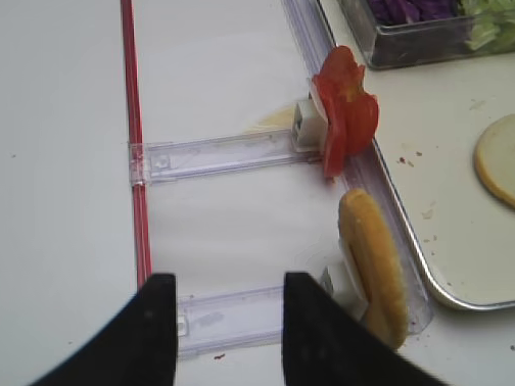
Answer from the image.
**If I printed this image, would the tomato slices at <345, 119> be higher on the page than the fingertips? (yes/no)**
Yes

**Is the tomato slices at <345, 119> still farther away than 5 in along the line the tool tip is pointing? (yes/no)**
Yes

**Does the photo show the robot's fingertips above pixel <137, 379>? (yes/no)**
Yes

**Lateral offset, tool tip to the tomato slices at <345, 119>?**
0.089 m to the right

